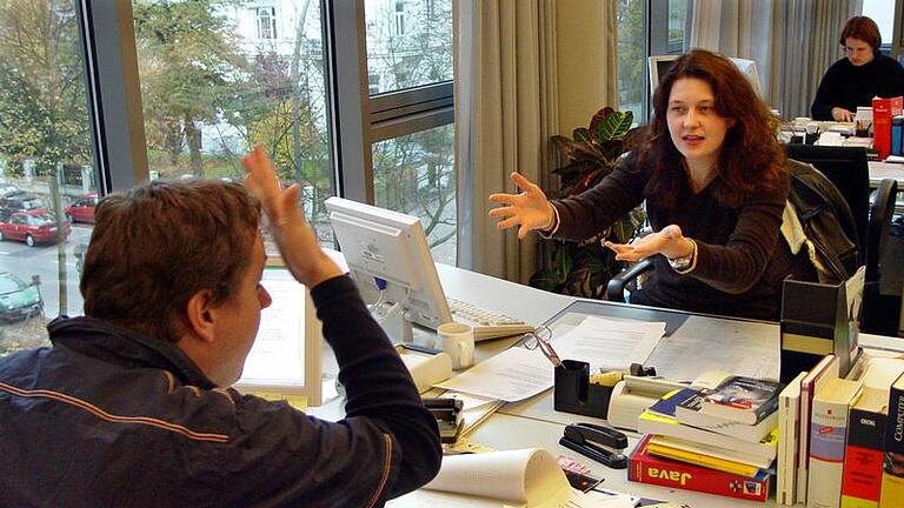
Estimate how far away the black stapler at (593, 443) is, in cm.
174.4
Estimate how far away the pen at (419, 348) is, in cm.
223.8
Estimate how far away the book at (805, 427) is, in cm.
151.9
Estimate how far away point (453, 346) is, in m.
2.125
